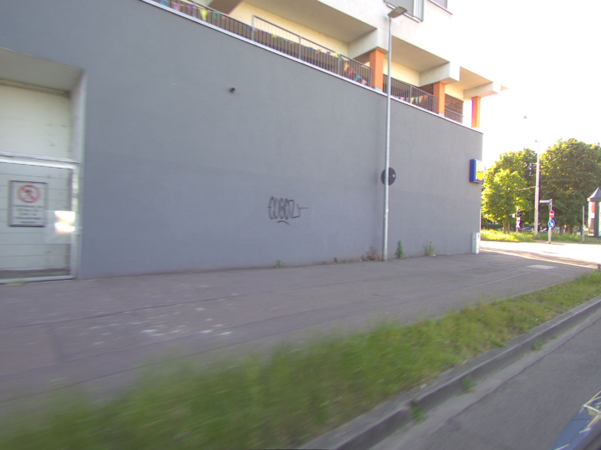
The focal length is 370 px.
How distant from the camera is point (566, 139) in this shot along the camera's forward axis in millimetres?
50274

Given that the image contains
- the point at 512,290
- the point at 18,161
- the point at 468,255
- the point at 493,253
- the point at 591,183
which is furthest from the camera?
the point at 591,183

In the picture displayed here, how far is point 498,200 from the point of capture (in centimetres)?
4723

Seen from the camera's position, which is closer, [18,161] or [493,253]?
[18,161]

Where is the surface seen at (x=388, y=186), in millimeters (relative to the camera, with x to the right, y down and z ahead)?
(3091, -1316, 13111)

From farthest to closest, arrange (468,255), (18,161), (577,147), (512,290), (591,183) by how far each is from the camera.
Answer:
(577,147) > (591,183) > (468,255) > (512,290) > (18,161)

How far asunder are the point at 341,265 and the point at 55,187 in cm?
722

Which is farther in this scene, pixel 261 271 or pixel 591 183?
pixel 591 183

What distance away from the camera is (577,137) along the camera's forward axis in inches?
1877

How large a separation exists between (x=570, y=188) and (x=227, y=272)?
177 feet

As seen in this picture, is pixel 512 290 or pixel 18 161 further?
pixel 512 290

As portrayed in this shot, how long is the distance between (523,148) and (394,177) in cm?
5891

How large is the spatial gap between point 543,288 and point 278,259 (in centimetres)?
611

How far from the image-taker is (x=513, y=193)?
46.1 metres

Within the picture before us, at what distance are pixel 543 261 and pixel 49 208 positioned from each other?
50.7 feet

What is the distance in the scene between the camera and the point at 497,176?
56026 millimetres

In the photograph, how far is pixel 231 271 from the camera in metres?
8.61

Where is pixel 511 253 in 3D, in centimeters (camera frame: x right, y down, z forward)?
(926, 122, 1655)

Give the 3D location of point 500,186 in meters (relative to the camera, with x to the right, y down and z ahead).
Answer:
(25.35, -4.69, 47.46)

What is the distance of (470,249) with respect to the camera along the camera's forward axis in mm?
17290

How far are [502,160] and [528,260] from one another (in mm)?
47735

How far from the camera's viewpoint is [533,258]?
14.5 m

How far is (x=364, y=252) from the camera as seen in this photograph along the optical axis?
1241cm
